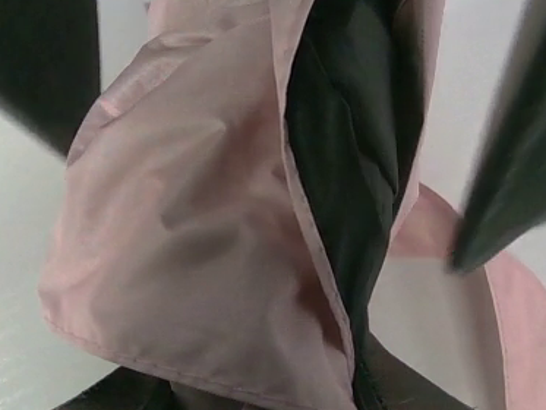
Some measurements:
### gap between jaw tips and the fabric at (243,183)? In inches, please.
2.6 inches

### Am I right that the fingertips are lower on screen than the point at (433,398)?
no

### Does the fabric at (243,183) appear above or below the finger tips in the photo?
above

